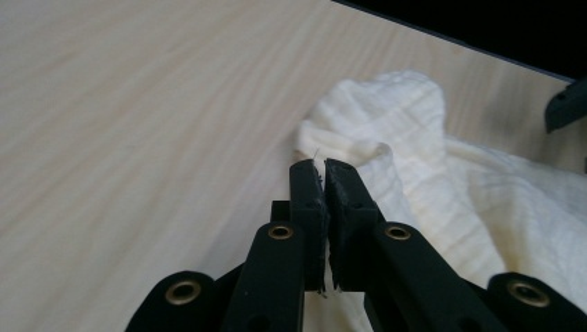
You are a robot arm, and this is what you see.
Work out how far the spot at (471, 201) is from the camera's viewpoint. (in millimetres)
161mm, roughly.
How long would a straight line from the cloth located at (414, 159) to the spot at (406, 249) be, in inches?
My estimate is 4.1in.
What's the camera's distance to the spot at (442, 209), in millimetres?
137mm.
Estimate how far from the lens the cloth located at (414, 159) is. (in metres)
Looks like 0.159m.
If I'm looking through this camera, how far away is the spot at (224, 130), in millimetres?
Maybe 185mm.
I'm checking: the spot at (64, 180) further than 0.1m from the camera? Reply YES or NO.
YES
